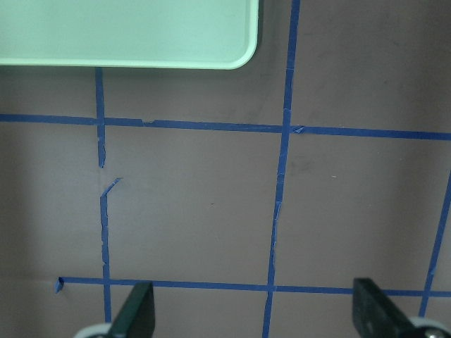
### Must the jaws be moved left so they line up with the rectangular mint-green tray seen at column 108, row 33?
Yes.

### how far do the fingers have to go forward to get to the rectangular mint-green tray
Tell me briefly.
About 25.6 centimeters along the axis.

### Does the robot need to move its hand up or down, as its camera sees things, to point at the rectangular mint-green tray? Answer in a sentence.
Go up to aim at the rectangular mint-green tray.

